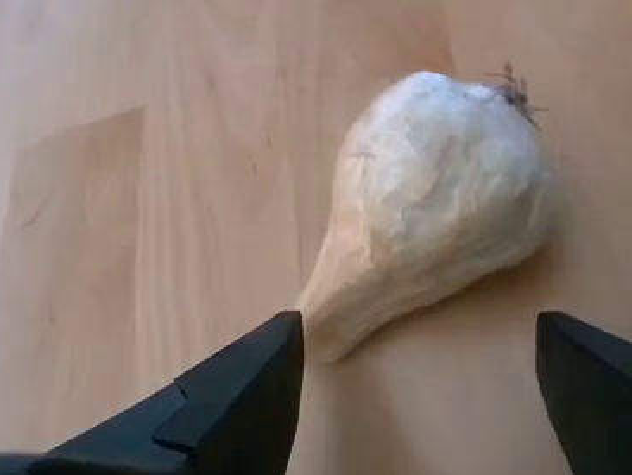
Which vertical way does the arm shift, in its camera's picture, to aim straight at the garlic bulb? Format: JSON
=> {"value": "up"}
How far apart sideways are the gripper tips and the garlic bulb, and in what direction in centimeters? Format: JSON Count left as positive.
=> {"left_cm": -0.2}
